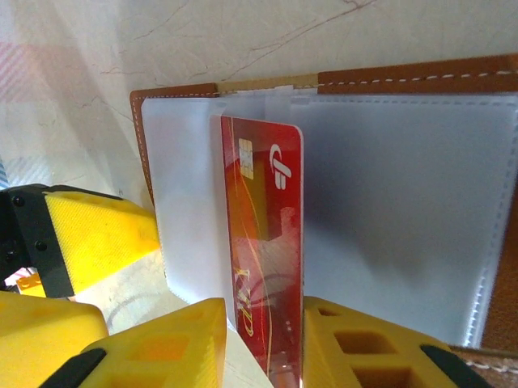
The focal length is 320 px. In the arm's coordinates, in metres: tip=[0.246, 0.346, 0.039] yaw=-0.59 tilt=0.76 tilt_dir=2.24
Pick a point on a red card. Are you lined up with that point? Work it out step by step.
Red card: at (263, 242)
Where the gripper would land, going straight down: (266, 310)
Gap right in the picture ≈ -0.002 m
Gap up in the picture ≈ 0.021 m
Picture right, in the arm's axes = (cos(yaw), sin(yaw)) = (cos(-0.59), sin(-0.59)) = (0.831, -0.556)
Picture up, in the arm's axes = (-sin(yaw), cos(yaw)) = (0.556, 0.831)
Move = gap right · picture right + gap up · picture up = -0.002 · (0.831, -0.556) + 0.021 · (0.556, 0.831) = (0.010, 0.019) m
Goal = tip + move = (0.246, 0.346) + (0.010, 0.019) = (0.256, 0.365) m
Distance to move = √(0.010² + 0.019²) = 0.021 m
Lined up (within 0.02 m)? 0.021 ≥ 0.02, so no
